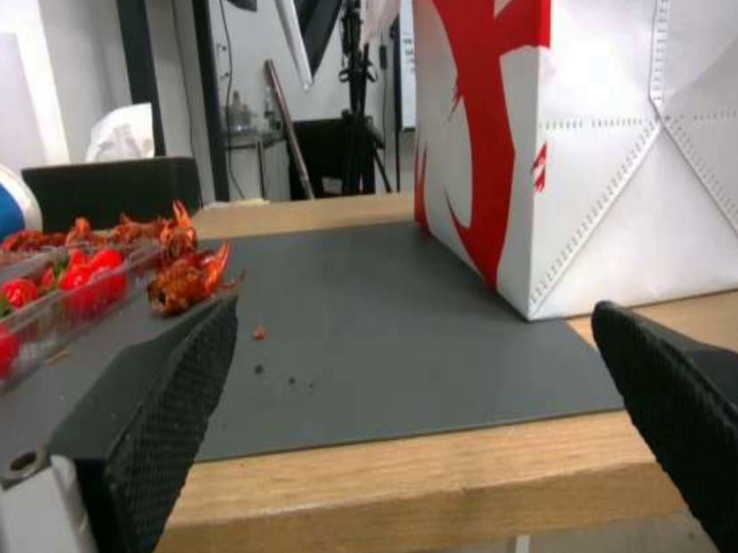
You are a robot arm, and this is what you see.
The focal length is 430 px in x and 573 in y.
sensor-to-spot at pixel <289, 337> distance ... 29 cm
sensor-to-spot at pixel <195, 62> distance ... 127 cm
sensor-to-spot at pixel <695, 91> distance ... 27 cm
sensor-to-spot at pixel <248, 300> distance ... 36 cm
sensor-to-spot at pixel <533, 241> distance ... 27 cm
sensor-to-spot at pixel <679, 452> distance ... 9 cm
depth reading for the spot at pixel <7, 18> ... 73 cm
